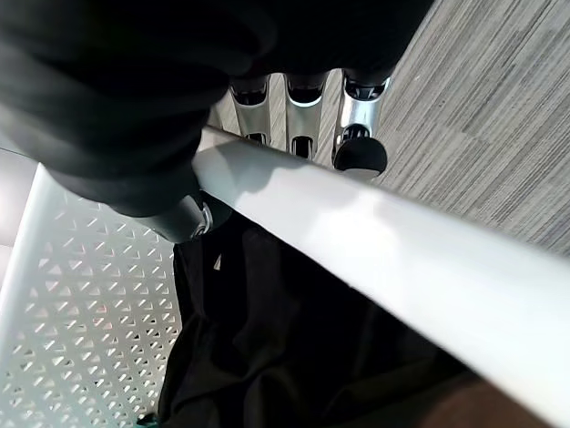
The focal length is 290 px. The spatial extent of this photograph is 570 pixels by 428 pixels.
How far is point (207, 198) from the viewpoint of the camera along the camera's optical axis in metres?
0.103

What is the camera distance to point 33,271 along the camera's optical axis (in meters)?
0.116

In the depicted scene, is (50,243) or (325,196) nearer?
(325,196)

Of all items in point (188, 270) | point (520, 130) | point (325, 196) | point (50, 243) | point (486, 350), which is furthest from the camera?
point (520, 130)

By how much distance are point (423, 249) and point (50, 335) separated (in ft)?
0.553

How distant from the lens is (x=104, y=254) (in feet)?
0.456

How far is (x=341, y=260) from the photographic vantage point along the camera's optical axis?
76 mm

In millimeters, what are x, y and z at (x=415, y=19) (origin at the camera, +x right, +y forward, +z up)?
(29, 67, 43)

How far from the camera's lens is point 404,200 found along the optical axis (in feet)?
0.229

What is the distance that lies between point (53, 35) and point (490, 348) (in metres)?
0.091

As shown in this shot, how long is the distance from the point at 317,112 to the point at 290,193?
0.058 meters

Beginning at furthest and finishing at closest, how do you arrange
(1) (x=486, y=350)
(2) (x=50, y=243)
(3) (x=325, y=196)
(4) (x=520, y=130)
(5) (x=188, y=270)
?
(4) (x=520, y=130) → (5) (x=188, y=270) → (2) (x=50, y=243) → (3) (x=325, y=196) → (1) (x=486, y=350)

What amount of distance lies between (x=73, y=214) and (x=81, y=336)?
0.079 metres

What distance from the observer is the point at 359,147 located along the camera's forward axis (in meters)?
0.117

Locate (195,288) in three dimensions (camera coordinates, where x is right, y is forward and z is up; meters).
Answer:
(-0.050, 0.158, -0.042)

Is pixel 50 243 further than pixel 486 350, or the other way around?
pixel 50 243

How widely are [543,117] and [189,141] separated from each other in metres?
0.943

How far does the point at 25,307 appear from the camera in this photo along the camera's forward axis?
0.119 metres

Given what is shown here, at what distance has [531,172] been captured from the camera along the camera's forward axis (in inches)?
28.13

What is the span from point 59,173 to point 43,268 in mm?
86

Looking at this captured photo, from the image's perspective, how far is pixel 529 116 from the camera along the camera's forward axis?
751mm

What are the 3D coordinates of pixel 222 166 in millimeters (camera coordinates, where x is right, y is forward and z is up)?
(-22, 99, 16)

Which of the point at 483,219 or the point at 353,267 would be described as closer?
the point at 353,267
